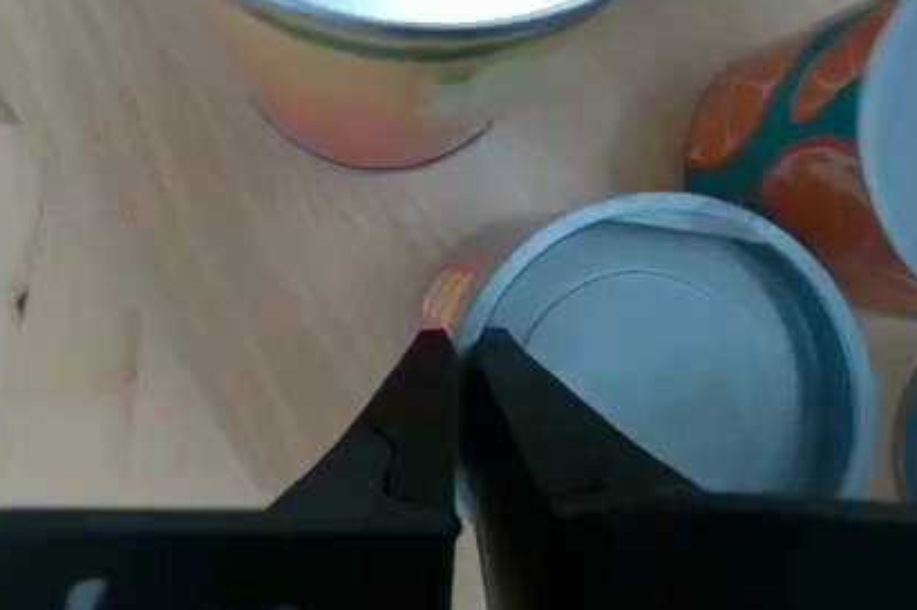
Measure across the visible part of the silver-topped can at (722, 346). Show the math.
Actual span ≈ 7.8 cm
Opposite edges: (507, 223), (874, 433)
Apparent span = sqrt((874 - 507)^2 + (433 - 223)^2) = 423 px
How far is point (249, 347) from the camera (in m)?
0.160
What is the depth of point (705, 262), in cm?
11.4
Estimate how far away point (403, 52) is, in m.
0.072
